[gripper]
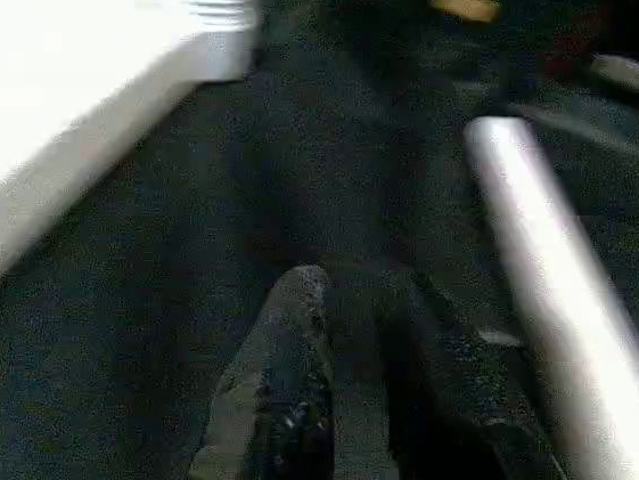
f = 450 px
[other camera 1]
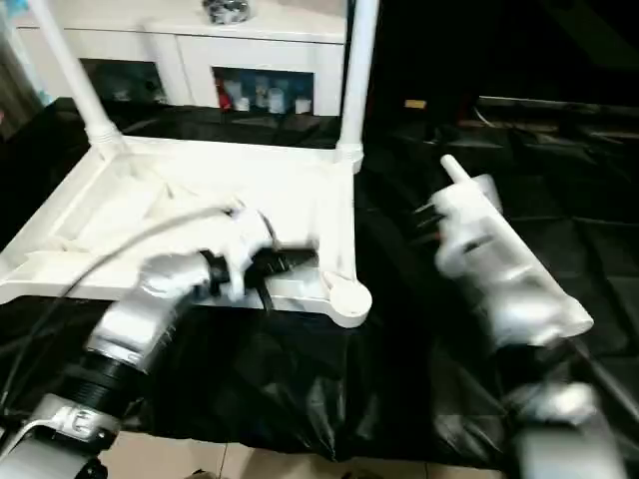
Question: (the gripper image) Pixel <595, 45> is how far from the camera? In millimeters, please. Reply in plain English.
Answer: Estimated at 468 mm.

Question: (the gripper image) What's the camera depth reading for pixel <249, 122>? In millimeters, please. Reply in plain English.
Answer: The depth is 308 mm.

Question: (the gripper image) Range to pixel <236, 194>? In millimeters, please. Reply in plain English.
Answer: 260 mm or so.

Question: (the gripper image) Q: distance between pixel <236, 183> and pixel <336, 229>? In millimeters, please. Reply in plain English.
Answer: I'd say 65 mm.

